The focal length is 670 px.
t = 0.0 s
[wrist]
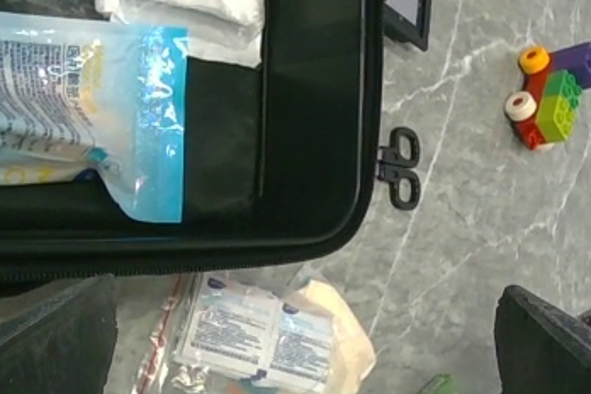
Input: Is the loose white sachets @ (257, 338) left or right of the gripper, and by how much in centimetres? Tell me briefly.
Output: Approximately 3.6 cm left.
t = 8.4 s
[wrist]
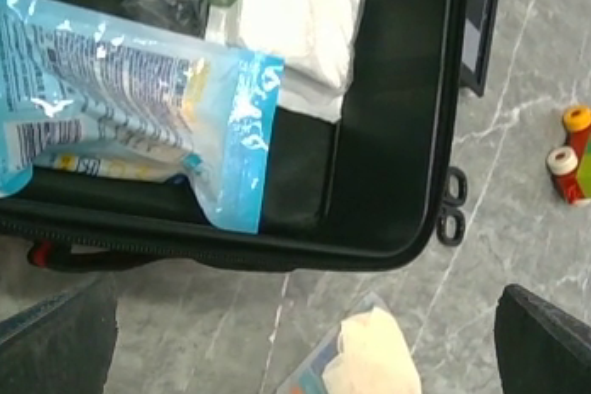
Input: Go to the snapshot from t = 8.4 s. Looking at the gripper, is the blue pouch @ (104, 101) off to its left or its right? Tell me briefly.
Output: Easy: left.
